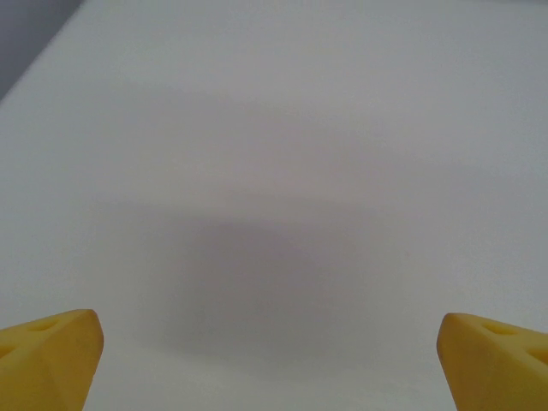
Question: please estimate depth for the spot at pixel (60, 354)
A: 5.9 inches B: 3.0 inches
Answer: B

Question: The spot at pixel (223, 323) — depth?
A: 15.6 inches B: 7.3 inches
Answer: B

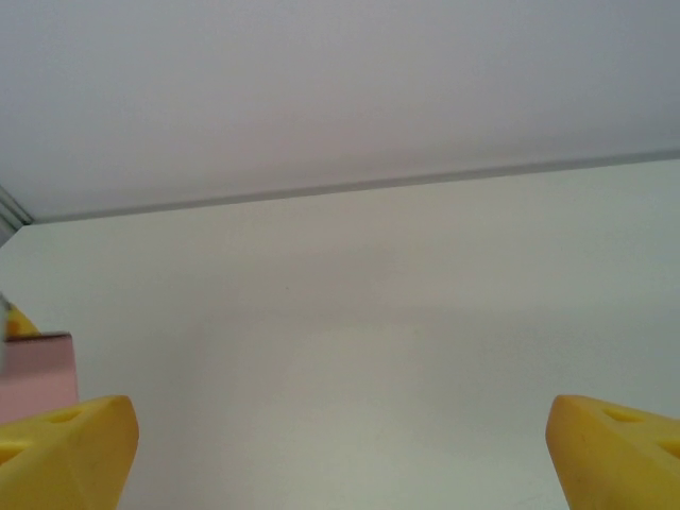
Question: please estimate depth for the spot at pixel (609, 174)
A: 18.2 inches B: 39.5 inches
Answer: A

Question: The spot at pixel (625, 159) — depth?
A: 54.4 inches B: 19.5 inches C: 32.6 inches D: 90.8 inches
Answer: B

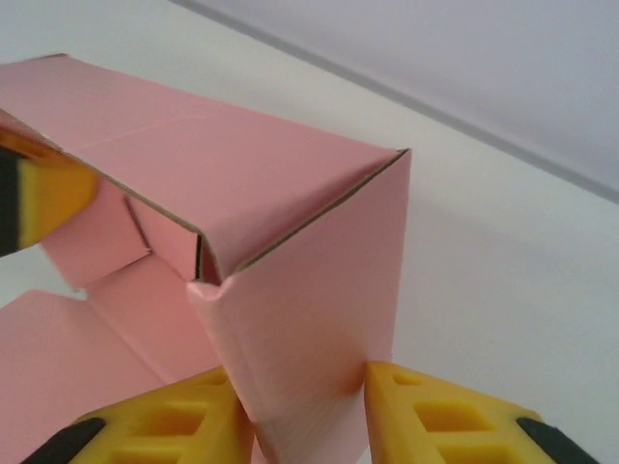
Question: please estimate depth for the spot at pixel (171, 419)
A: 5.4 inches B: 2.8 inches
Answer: B

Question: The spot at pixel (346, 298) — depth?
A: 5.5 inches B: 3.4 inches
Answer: B

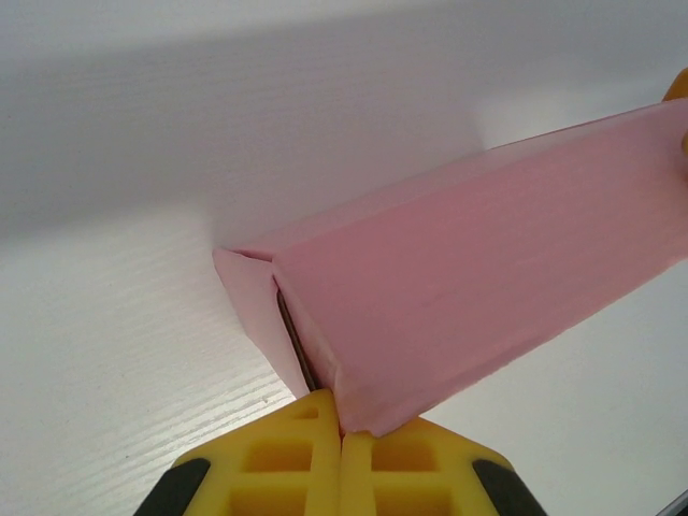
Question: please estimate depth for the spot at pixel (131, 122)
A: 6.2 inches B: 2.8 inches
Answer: A

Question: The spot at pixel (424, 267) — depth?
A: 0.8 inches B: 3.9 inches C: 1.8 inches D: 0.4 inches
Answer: B

